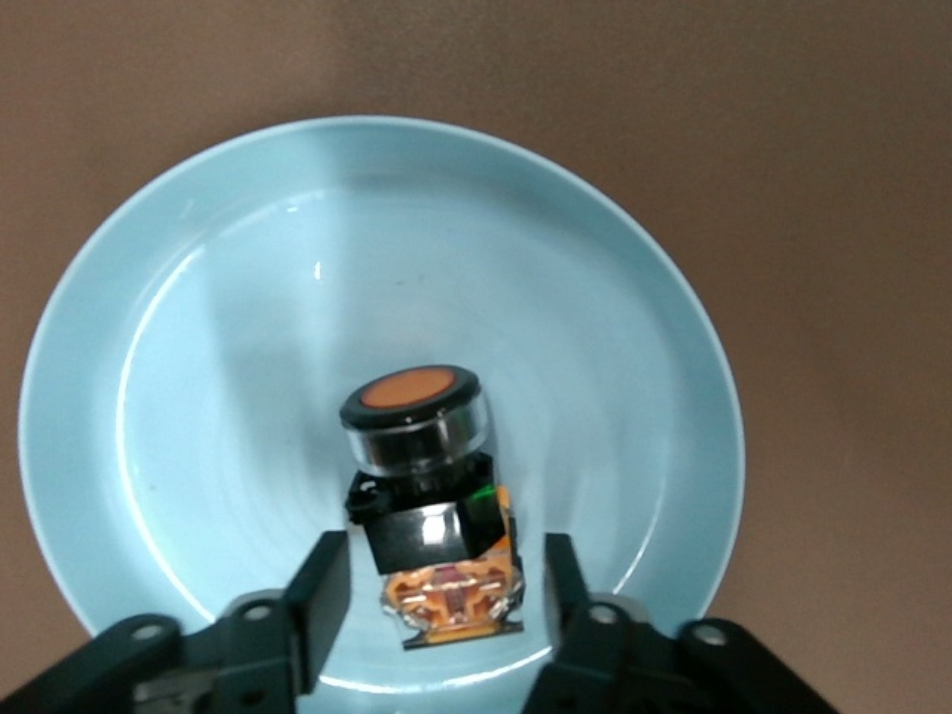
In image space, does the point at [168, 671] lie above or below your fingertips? below
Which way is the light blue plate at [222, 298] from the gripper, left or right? left
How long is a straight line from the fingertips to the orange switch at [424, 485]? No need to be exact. approximately 0.04 meters
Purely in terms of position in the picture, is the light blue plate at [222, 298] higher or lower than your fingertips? higher
